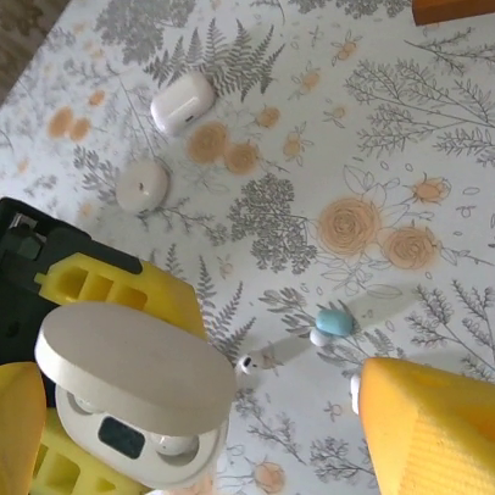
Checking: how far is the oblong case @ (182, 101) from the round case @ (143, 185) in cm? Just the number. 8.2
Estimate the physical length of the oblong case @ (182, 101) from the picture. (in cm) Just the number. 6.0
